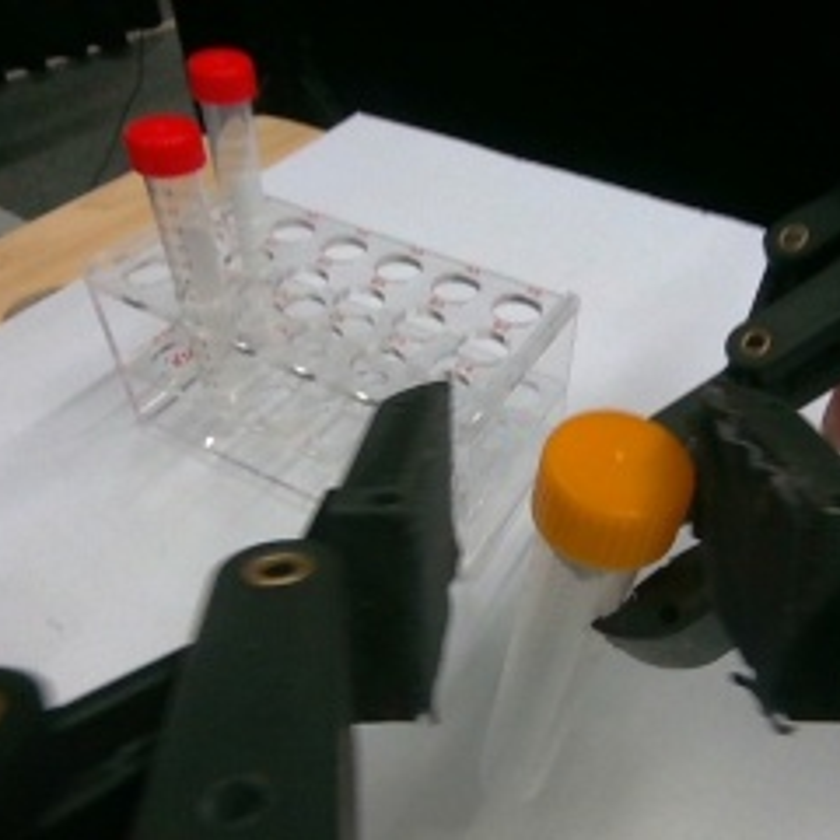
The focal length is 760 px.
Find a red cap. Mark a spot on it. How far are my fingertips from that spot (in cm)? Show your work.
Where the fingertips would meet: at (572, 471), depth ~ 11.4 cm
Red cap: at (166, 134), depth ~ 21.7 cm
Ahead = object depth - fingertip depth = 21.7 - 11.4 = 10.3 cm
Right of the fingertips ~ -10.7 cm
Down from the fingertips ~ -9.0 cm
Distance = sqrt(ahead**2 + right**2 + down**2) = sqrt(10.3**2 + (-10.7)**2 + (-9.0)**2) = 17.4 cm
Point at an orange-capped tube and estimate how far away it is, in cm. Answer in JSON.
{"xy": [614, 484], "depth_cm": 10.0}
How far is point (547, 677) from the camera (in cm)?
12.9
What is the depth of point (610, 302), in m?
0.386
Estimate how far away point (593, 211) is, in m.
0.449
